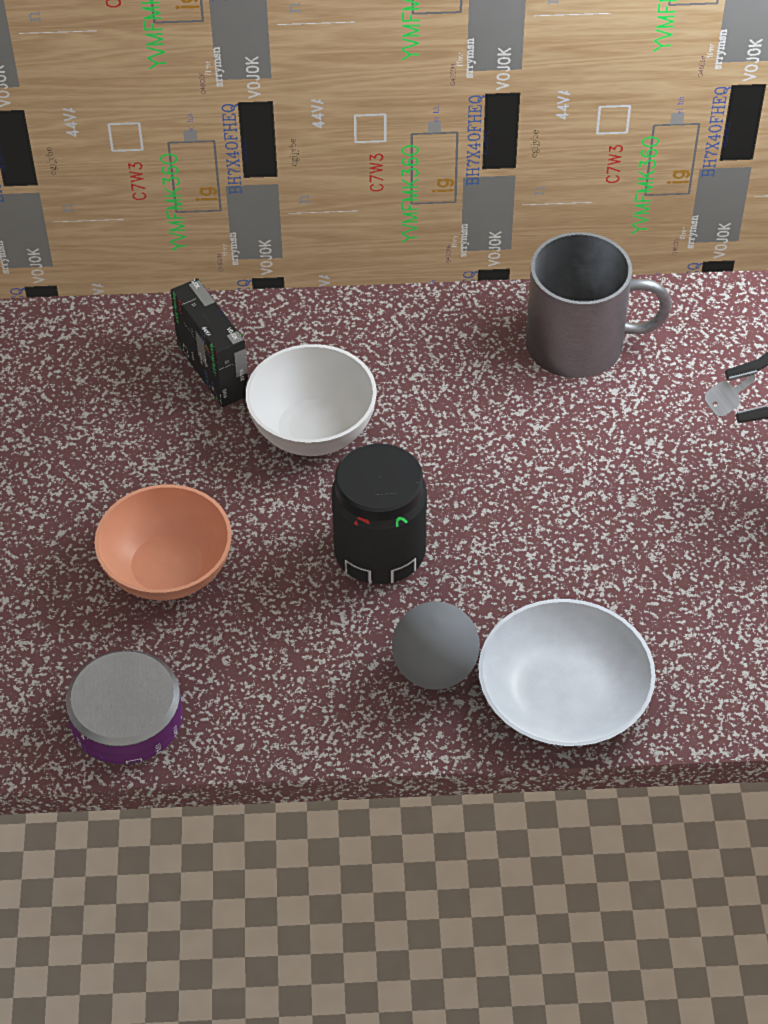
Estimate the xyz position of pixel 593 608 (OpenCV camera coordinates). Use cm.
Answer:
(16.2, 7.5, 159.4)

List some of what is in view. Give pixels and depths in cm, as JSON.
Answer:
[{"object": "key", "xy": [726, 396], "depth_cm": 161.5}, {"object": "jar", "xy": [379, 513], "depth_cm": 156.7}]

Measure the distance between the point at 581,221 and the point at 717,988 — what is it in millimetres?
908

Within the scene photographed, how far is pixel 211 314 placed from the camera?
1.728 m

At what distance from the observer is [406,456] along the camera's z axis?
159.7 centimetres

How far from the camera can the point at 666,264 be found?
2161 mm

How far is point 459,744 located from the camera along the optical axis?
1.548 m

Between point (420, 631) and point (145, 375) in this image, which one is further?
point (145, 375)

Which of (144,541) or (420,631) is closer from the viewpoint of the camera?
(420,631)

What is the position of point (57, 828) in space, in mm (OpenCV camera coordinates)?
(-398, 386, 2511)

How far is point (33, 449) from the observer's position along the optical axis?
1730mm

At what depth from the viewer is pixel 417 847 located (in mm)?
2491

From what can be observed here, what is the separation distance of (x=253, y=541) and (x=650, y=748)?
1.194ft

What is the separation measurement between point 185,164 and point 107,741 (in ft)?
2.363

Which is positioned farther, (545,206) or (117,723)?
(545,206)

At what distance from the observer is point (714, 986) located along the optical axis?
93.57 inches

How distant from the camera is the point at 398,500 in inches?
61.80

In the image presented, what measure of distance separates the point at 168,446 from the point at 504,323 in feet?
1.051
